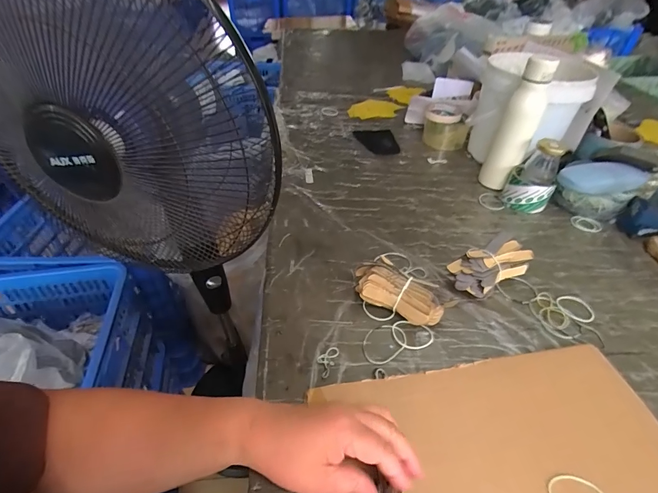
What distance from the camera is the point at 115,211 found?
42.0 cm

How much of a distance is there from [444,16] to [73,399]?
1526 mm

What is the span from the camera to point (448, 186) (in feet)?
2.421

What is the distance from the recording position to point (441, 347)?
17.63 inches

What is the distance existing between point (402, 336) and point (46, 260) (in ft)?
2.580

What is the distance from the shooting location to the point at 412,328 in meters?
0.468

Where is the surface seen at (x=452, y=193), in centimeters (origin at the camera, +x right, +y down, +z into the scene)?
(25.1, -10.8, 71.9)

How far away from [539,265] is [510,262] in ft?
0.304

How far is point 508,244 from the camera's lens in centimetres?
53.3

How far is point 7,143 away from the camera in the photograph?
0.385 metres

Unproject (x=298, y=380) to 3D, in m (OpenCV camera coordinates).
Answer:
(-0.034, 0.152, 0.401)

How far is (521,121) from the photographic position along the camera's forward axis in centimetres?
63.9

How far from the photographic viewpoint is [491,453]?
348 millimetres

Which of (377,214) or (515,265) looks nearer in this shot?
(515,265)

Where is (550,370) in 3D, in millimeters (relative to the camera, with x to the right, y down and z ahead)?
(258, 145, 415)

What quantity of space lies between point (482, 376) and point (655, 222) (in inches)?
17.89

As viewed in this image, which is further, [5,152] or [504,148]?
[504,148]

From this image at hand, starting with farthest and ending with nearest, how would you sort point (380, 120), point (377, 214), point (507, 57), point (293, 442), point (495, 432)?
point (380, 120), point (507, 57), point (377, 214), point (495, 432), point (293, 442)

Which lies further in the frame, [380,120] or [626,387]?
[380,120]

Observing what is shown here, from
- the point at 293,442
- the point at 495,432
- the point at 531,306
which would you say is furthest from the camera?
the point at 531,306

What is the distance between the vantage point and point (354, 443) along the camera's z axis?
280mm

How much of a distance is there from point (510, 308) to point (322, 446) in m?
0.348

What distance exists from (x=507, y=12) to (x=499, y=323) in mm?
1811
